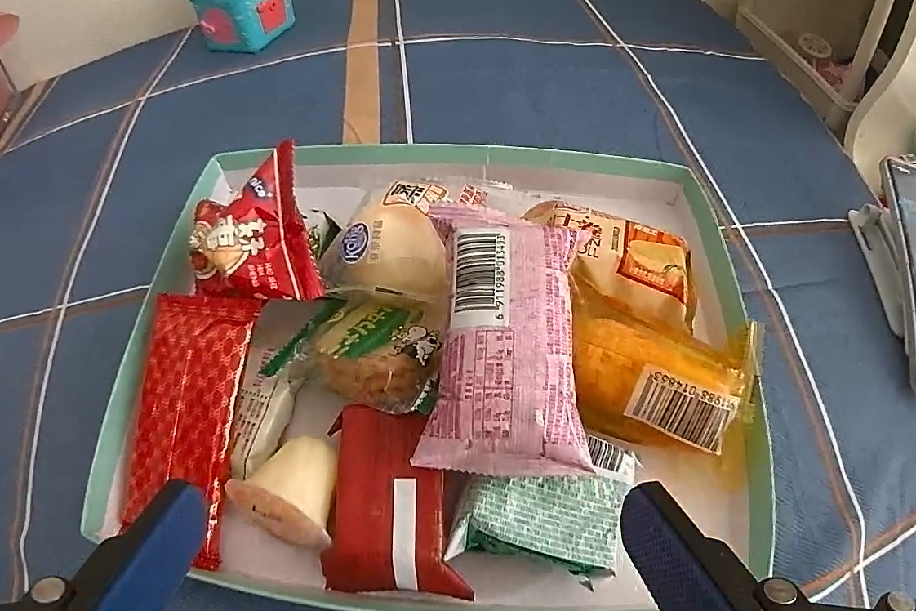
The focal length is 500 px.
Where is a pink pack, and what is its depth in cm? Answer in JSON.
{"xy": [503, 341], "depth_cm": 16.3}
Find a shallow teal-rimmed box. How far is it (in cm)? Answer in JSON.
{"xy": [729, 287], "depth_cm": 21.3}
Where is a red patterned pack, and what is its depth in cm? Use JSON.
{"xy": [184, 390], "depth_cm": 19.9}
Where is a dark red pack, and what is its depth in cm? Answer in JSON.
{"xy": [389, 504], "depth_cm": 17.9}
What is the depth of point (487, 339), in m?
0.164
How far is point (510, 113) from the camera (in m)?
0.321
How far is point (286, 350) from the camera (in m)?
0.209
